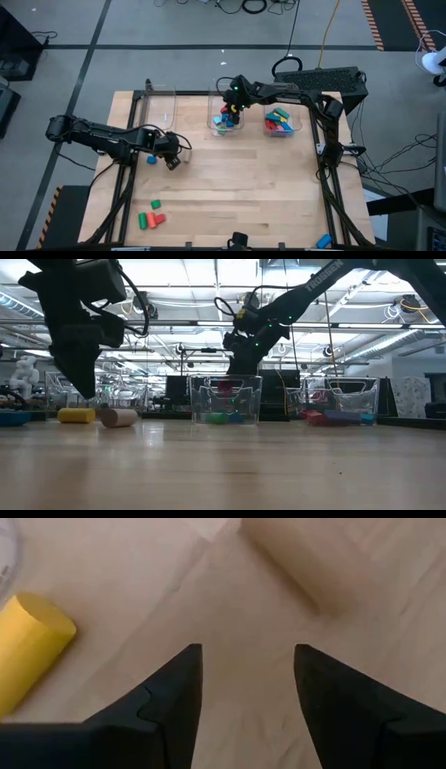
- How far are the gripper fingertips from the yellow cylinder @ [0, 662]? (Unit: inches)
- The distance from the fingertips to the yellow cylinder @ [0, 662] is 3.8 in.
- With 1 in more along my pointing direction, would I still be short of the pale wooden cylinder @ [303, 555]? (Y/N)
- Y
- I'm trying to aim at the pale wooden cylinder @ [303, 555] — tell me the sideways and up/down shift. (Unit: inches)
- Aiming the tool tip at the pale wooden cylinder @ [303, 555] without moving forward requires 1.2 in to the right and 1.1 in up.
